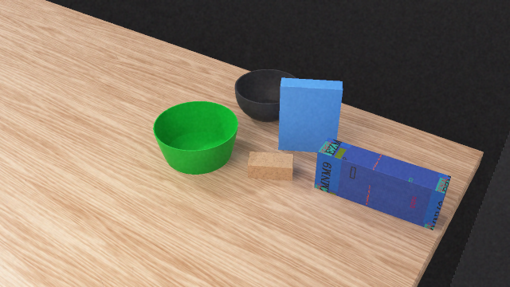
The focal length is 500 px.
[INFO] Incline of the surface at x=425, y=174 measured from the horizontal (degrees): 0
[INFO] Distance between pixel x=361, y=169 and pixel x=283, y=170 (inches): 4
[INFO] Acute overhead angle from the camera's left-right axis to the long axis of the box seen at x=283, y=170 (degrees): 6
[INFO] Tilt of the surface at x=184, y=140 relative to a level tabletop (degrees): 0
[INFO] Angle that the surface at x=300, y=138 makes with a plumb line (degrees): 0
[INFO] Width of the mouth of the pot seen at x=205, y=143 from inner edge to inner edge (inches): 5
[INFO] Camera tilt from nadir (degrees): 52
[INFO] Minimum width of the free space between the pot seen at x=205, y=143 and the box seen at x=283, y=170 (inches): 1
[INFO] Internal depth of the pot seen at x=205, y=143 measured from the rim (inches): 2
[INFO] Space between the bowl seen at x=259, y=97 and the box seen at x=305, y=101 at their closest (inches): 1
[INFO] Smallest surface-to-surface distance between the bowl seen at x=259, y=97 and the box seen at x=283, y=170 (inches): 3
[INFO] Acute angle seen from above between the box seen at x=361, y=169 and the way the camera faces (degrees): 61
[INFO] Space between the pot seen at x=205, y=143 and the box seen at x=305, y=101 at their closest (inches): 2
